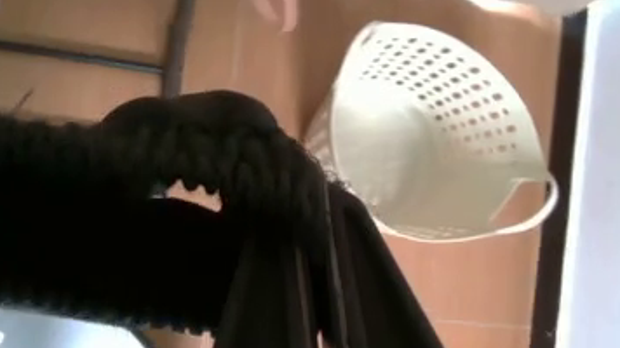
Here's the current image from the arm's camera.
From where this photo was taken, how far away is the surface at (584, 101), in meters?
1.423 m
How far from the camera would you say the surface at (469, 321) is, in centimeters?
140.6 cm
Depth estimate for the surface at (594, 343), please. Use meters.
1.268 m
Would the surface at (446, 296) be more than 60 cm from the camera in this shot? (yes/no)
yes
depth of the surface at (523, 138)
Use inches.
44.5 in
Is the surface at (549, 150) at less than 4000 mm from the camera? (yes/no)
yes
